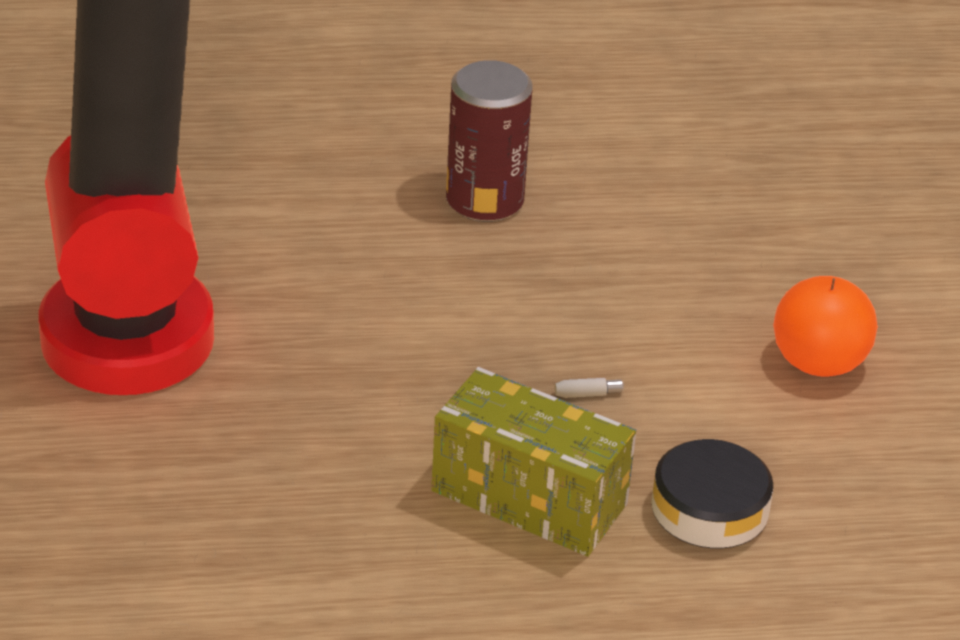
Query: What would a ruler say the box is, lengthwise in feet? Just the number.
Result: 0.5
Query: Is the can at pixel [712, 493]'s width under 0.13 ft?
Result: no
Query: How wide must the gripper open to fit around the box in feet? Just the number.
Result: 0.3
